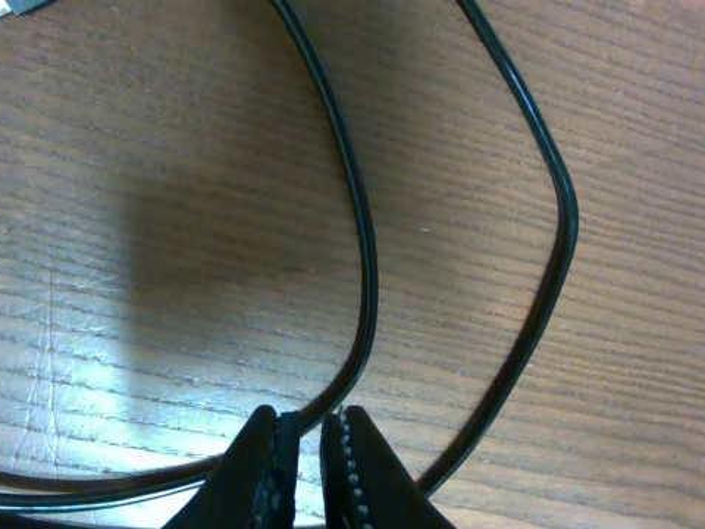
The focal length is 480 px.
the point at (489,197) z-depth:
151 millimetres
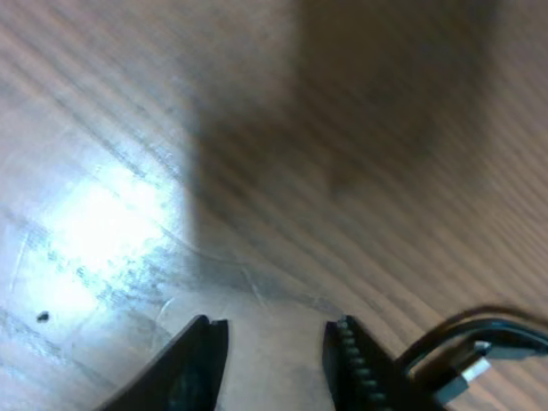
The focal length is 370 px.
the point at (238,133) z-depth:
127 millimetres
